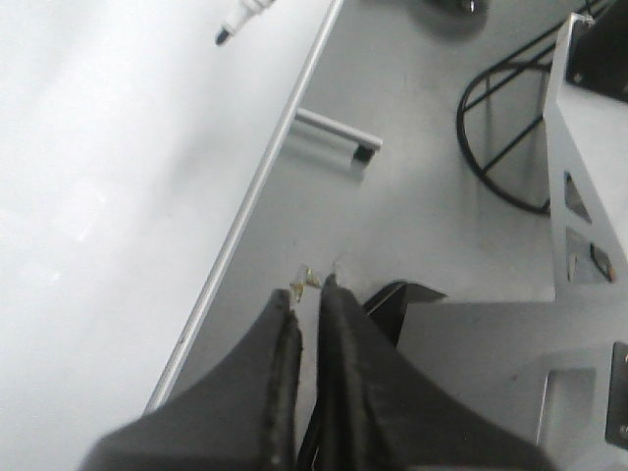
depth reading for pixel x=45, y=432: 0.310 metres
range to pixel x=332, y=155: 1.377 metres
measured depth of pixel x=241, y=294: 1.183 metres
pixel x=162, y=374 camera range: 0.392 metres
farther item, pixel x=242, y=348 vs pixel x=69, y=375: Pixel x=69, y=375
